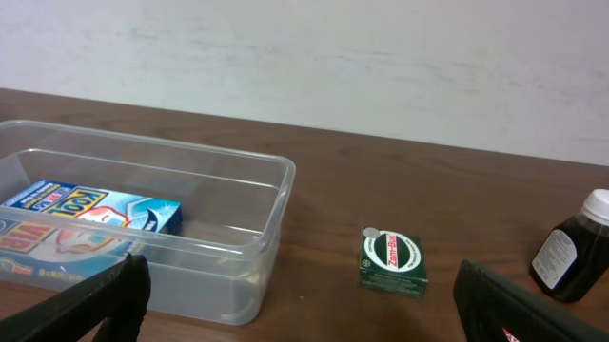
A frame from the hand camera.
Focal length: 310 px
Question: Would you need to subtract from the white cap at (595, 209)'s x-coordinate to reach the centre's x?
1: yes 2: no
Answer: 1

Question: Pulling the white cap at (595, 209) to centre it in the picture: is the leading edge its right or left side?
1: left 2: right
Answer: 1

